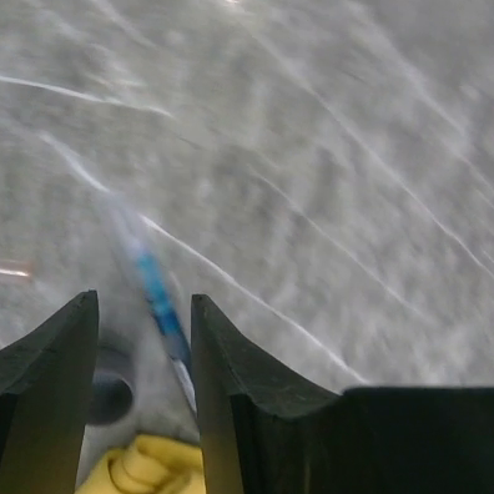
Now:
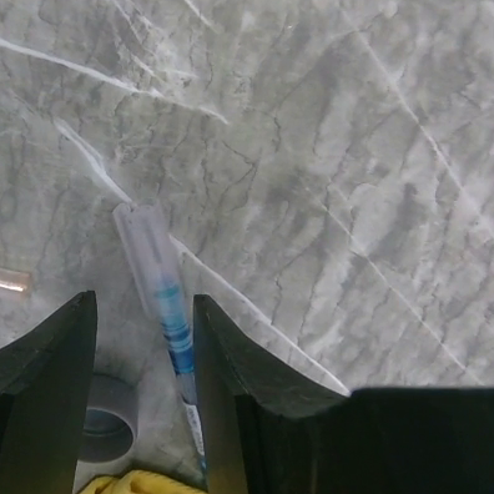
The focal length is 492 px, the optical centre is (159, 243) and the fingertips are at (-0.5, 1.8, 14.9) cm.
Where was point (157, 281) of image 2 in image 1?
[135, 254]
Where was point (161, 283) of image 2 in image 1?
[138, 256]
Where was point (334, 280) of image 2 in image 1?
[281, 237]
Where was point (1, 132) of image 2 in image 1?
out of view
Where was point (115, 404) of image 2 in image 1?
[114, 369]
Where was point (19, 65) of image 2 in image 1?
[7, 91]
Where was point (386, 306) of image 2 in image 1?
[328, 255]
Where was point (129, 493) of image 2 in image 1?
[138, 455]
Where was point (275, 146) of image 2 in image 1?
[211, 131]
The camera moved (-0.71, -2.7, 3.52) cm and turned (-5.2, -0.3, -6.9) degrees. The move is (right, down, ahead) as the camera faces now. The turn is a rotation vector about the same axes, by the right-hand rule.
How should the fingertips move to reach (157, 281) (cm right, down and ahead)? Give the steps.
Same point in image 1: (135, 254)
Lens distortion: small
Corrected for the turn = (135, 254) rotated by (5.2, 0.3, 6.9) degrees = (139, 207)
Disparity in y = 207 − 281 = -74 px
Pixels from centre = 207 − 243 = -36 px
Depth = (focal length × move down − pixels from centre × move ahead) / disparity = (492 × (-2.7) − (-36) × 3.52) / (-74) = (-1328.4 − (-126.72)) / (-74) = -1201.68 / (-74) = 16.2 cm
Right of the camera = (x − centre x) × depth / focal length = (157 − 159) × 16.2 / 492 = -0.1 cm
Down from the camera = (y − centre y) × depth / focal length = (281 − 243) × 16.2 / 492 = 1.3 cm
Offset = (right, down, depth) − fingertips = (-0.1, 1.3, 16.2) − (-0.5, 1.8, 14.9) = (0.4, -0.5, 1.3) cm
Between the fingers? maybe
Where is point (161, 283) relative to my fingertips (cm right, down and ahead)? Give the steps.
Same point in image 1: (138, 256)
Lens distortion: small
Corrected for the turn = (138, 256) rotated by (5.2, 0.3, 6.9) degrees = (142, 209)
Disparity in y = 209 − 283 = -74 px
Pixels from centre = 209 − 243 = -34 px
Depth = (focal length × move down − pixels from centre × move ahead) / disparity = (492 × (-2.7) − (-34) × 3.52) / (-74) = (-1328.4 − (-119.68)) / (-74) = -1208.72 / (-74) = 16.3 cm
Right of the camera = (x − centre x) × depth / focal length = (161 − 159) × 16.3 / 492 = 0.1 cm
Down from the camera = (y − centre y) × depth / focal length = (283 − 243) × 16.3 / 492 = 1.3 cm
Offset = (right, down, depth) − fingertips = (0.1, 1.3, 16.3) − (-0.5, 1.8, 14.9) = (0.6, -0.5, 1.4) cm
Between the fingers? maybe
